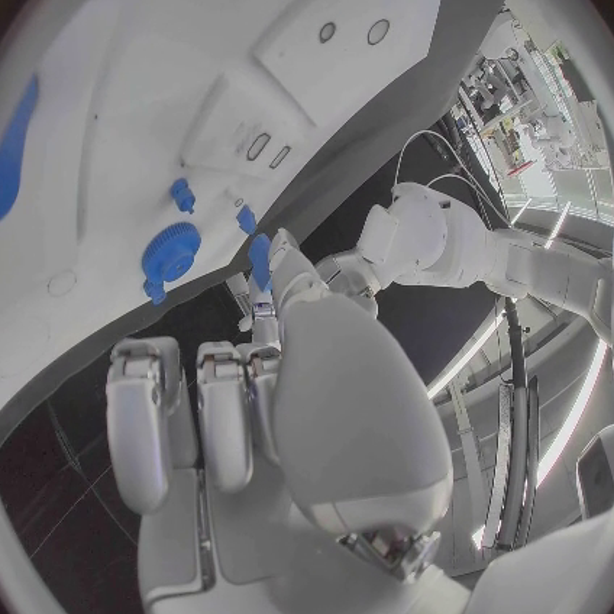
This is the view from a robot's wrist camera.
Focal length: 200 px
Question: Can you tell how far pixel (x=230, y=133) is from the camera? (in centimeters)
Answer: 11.2cm or so.

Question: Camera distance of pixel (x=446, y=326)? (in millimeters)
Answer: Approximately 964mm.

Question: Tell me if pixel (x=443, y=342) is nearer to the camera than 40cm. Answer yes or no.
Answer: No

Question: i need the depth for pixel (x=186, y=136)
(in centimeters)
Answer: Maybe 9.2cm.

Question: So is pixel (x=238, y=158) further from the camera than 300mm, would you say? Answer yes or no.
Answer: No

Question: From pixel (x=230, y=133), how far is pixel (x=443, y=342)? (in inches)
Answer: Roughly 50.0in.

